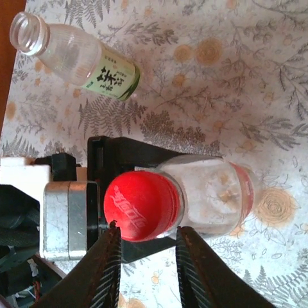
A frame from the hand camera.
**Question:** which of the red cap seen at column 141, row 205 and point column 45, row 234 does the camera see from farther away
**Answer:** Point column 45, row 234

**Question:** which of the green-labelled bottle seen at column 78, row 58 and point column 20, row 84 does the camera see from farther away
**Answer:** Point column 20, row 84

**Question:** which of point column 110, row 292 and point column 301, row 285 does the camera see from farther away
**Answer:** Point column 301, row 285

**Question:** which of point column 217, row 22 and point column 105, row 34 does the camera see from farther away
**Answer:** Point column 105, row 34

**Question:** how far away is point column 30, row 67 from the camera in this shot
Use mm.
**Answer:** Roughly 572 millimeters

**Question:** Estimate the distance that separates the red cap seen at column 141, row 205 and the green-labelled bottle seen at column 78, row 58. Use mm.
**Answer:** Roughly 235 millimeters

**Question:** How far is it from point column 105, row 34 over to point column 110, row 292? Use mm.
**Answer:** Roughly 465 millimeters

